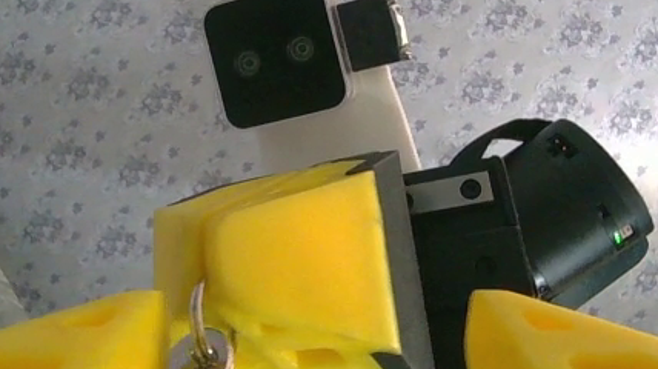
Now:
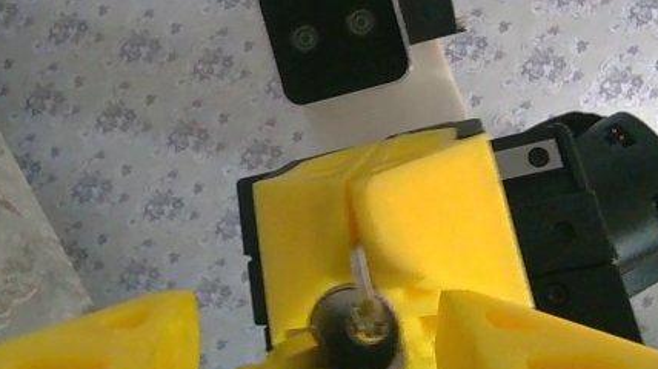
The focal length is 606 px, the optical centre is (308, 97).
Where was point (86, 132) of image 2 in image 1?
[36, 172]
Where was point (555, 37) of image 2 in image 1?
[492, 61]
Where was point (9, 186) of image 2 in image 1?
out of view
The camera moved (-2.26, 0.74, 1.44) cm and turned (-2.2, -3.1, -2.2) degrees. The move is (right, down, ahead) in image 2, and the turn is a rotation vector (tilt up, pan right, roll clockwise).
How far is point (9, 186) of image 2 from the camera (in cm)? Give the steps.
Same point in image 1: out of view, so can't triangulate
Estimated depth ~ 61.2 cm
